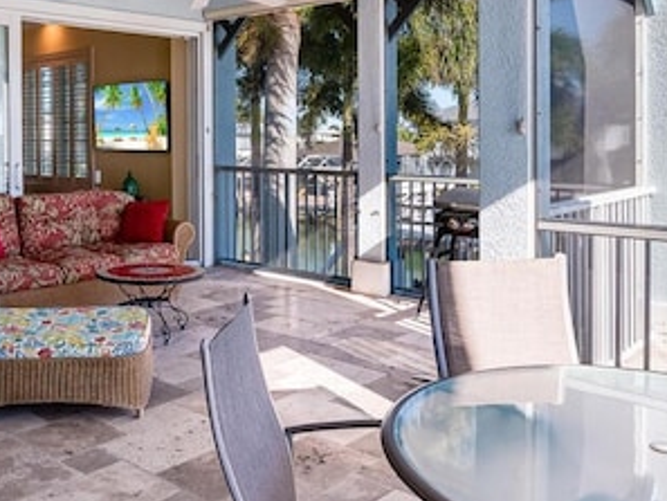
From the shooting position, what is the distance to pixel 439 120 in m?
10.7

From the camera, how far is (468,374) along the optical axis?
2240mm

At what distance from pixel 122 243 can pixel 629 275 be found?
3677 millimetres

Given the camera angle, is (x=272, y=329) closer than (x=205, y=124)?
Yes

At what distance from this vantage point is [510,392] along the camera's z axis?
2106 millimetres

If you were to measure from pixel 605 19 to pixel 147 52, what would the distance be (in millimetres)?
4758

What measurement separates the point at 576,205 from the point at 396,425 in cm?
245

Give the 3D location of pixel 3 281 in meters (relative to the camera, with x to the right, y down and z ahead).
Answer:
(-2.19, 0.21, 4.87)

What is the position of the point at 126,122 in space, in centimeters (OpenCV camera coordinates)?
(-226, -140, 792)

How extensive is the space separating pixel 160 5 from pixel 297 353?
12.2ft

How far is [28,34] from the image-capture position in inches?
334

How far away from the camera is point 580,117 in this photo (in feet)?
14.4

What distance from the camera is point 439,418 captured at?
6.25ft

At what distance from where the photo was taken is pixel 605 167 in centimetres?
480

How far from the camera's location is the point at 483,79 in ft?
11.6

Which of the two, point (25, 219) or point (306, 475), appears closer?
point (306, 475)

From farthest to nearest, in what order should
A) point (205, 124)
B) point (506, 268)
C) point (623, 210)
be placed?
point (205, 124), point (623, 210), point (506, 268)

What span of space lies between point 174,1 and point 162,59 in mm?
984

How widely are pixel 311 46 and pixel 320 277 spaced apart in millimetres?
4457

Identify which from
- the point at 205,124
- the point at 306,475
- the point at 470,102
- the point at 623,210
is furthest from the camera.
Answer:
the point at 470,102

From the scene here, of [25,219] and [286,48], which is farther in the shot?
[286,48]

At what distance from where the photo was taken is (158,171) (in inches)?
309

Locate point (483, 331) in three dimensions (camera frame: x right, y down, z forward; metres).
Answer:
(0.46, 0.24, 2.49)
